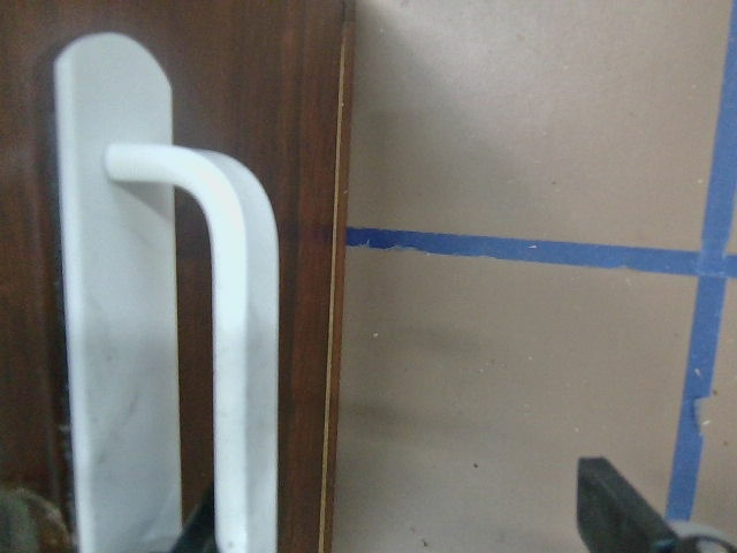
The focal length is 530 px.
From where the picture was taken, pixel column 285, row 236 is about 8in away.
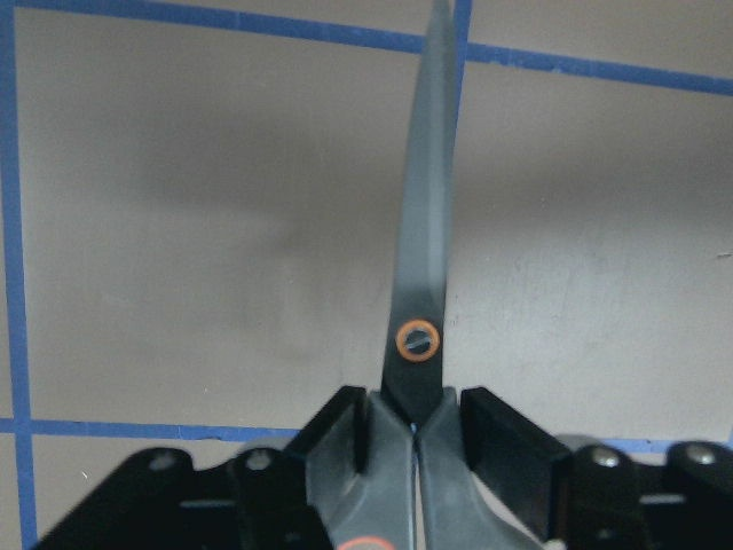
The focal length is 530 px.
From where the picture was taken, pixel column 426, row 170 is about 6in away.
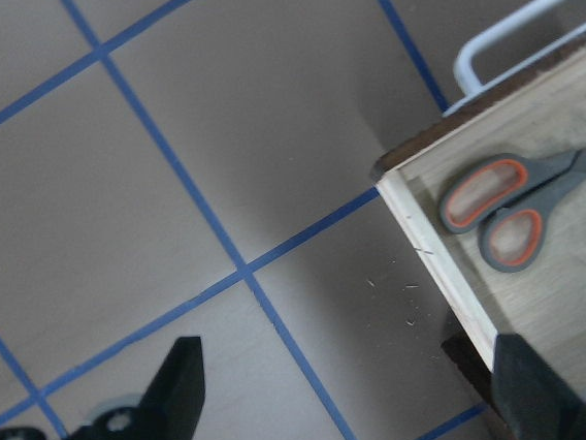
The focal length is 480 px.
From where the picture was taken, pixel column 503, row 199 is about 13in away.
